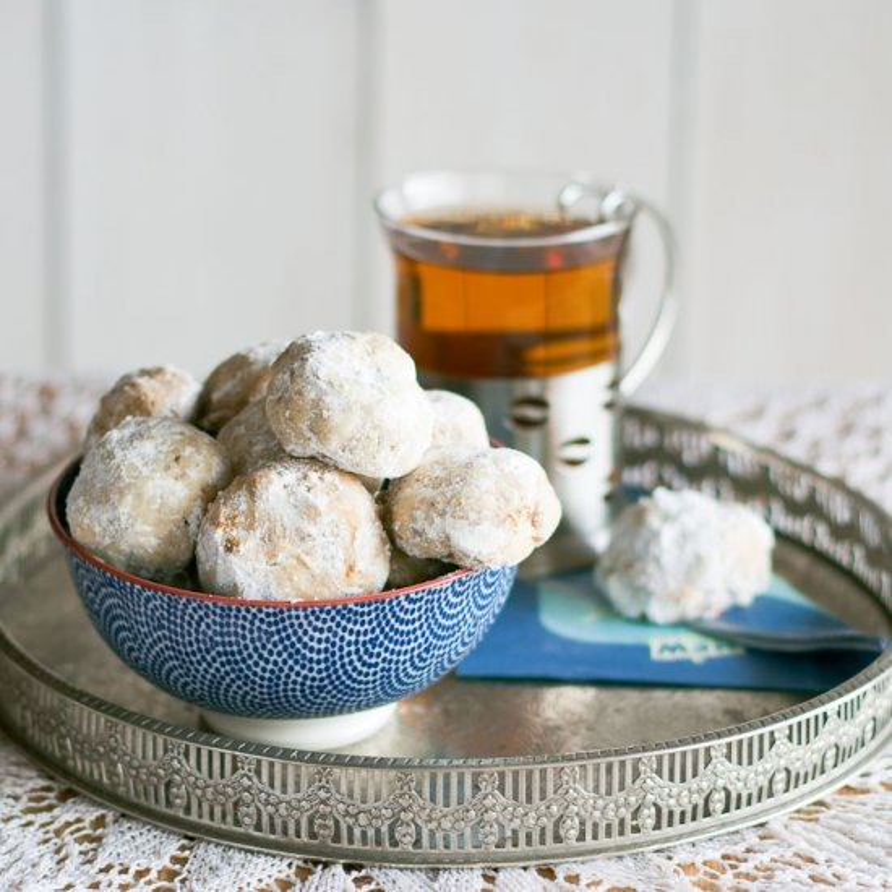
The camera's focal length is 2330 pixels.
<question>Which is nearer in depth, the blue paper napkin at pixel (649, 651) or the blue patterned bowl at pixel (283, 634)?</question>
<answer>The blue patterned bowl.</answer>
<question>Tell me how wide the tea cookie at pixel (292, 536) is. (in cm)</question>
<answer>4 cm.</answer>
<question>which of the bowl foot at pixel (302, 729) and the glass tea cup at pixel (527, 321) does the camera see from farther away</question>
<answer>The glass tea cup.</answer>
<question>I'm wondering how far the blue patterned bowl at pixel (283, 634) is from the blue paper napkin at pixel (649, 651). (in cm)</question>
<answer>14 cm.</answer>
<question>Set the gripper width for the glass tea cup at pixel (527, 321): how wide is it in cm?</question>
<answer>8 cm.</answer>
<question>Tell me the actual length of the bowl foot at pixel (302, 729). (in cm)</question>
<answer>4 cm.</answer>
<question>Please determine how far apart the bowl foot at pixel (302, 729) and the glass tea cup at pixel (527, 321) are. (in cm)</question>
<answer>17 cm.</answer>
